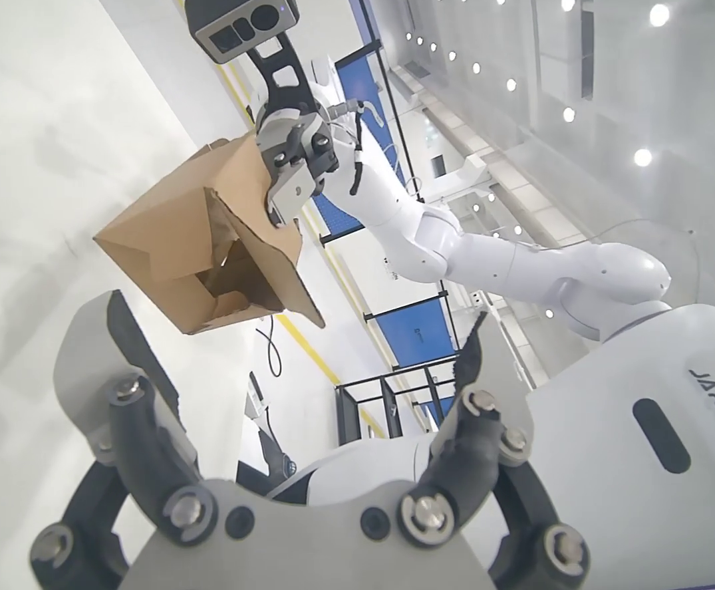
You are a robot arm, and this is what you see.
(1) Is the camera closer to the surface at (x=72, y=267) than to the surface at (x=428, y=161)? (yes/no)
Solution: yes
(2) Give the depth of the surface at (x=147, y=391) relative to the camera. [cm]
Solution: It's 7.3 cm away.
(3) Could you estimate how far the surface at (x=314, y=24) is from the camera (cm)?
Solution: Maybe 231.3 cm.
(4) distance from the surface at (x=314, y=24) to the surface at (x=483, y=86) (cm)?
Solution: My estimate is 439.2 cm.
(5) What distance is the surface at (x=483, y=86) from the camera at (cm)?
Solution: Somewhere near 562.7 cm.
